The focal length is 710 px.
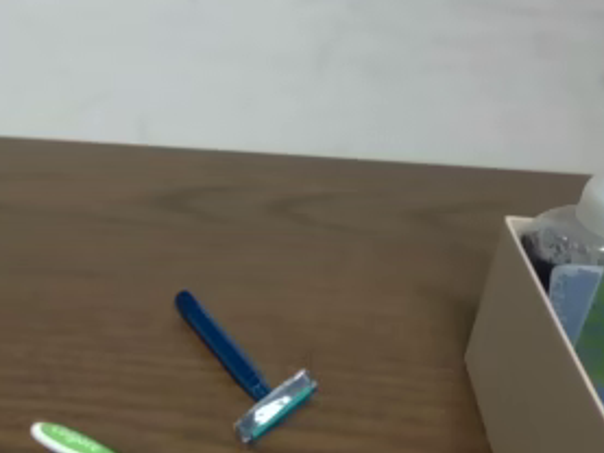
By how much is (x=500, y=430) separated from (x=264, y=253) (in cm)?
20.5

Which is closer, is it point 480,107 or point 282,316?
point 282,316

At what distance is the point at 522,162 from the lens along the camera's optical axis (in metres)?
0.648

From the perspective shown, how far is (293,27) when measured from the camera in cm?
57.1

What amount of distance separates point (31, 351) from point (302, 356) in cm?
14.2

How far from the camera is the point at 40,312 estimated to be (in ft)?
1.285

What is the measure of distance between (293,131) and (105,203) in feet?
0.593

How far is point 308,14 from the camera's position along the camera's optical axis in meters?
0.566

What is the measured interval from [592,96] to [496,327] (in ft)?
1.165

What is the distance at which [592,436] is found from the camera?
0.234 metres

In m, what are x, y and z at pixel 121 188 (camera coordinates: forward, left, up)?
(0.537, 0.137, 0.028)

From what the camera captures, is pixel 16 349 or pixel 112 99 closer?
pixel 16 349

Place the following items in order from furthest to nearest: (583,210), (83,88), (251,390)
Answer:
(83,88)
(251,390)
(583,210)

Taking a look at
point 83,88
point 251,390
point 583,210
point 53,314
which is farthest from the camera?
point 83,88

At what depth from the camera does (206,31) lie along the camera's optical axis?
567mm

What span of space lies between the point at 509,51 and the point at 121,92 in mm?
322

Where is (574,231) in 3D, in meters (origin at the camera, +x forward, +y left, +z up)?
(0.318, -0.122, -0.003)

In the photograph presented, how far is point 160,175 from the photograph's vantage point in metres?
0.563

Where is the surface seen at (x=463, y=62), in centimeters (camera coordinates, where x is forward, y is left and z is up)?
(59.6, -13.4, 13.6)

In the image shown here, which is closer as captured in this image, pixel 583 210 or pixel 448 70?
pixel 583 210

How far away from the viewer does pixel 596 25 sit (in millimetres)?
589

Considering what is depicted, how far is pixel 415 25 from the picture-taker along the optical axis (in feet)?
1.896

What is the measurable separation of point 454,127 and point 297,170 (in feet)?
0.478
